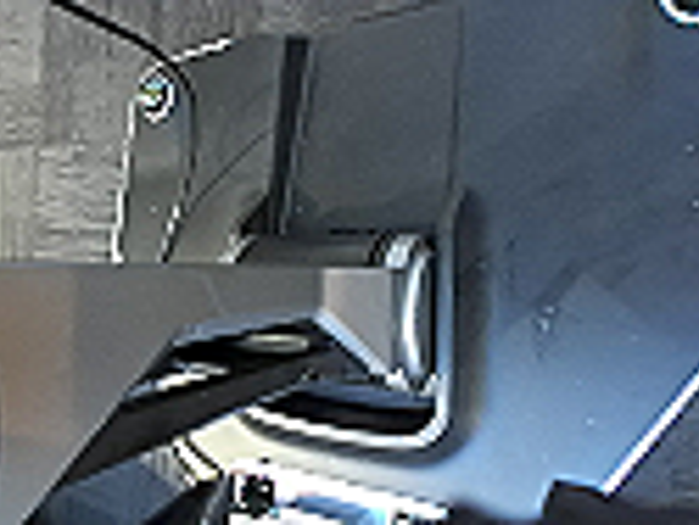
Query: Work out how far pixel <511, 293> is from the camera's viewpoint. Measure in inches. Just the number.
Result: 16
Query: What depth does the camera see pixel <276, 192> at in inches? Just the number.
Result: 21
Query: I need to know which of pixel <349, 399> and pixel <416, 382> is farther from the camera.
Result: pixel <349, 399>
